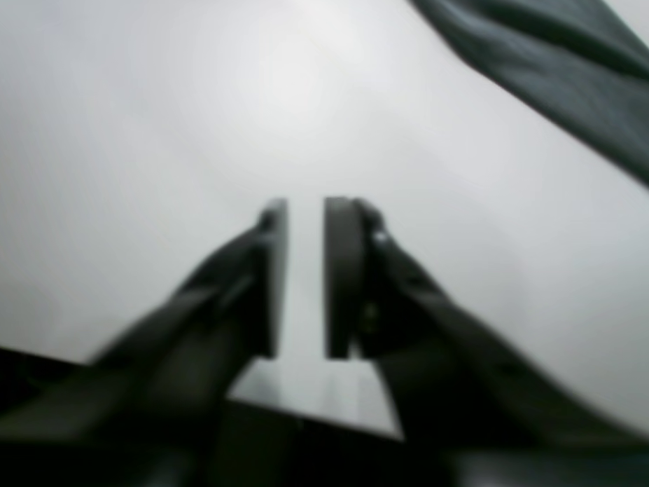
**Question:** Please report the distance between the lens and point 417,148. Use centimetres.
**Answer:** 20.3

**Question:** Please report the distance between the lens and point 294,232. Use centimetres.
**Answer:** 18.4

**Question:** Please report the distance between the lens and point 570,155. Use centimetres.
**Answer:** 22.3

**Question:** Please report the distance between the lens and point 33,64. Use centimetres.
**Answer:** 16.9

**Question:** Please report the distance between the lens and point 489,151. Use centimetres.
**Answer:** 21.2

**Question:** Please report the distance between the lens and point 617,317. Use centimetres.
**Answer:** 21.5

